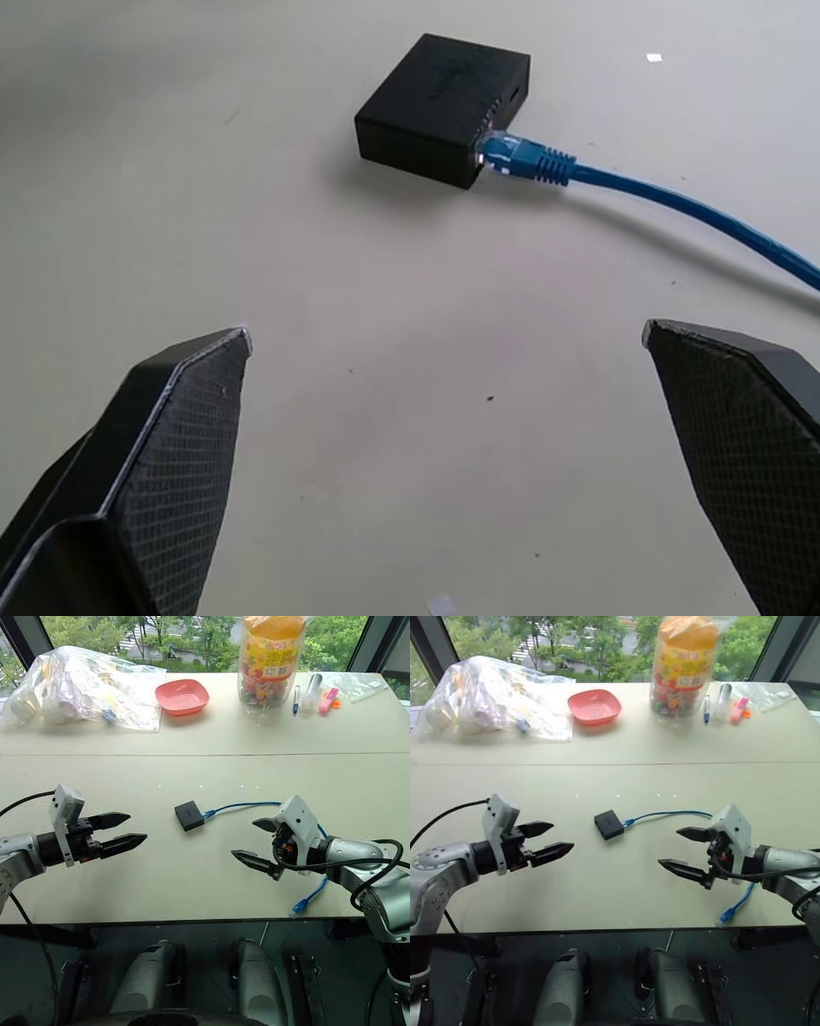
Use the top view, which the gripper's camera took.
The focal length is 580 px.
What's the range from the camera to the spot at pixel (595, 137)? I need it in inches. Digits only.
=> 8.7
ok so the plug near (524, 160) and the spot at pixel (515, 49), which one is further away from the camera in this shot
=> spot at pixel (515, 49)
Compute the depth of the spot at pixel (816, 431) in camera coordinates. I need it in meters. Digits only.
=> 0.064
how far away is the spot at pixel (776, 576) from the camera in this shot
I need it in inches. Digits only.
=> 2.7
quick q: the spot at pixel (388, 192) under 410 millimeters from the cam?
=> yes
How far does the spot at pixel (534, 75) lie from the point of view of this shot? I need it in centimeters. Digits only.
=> 24.6
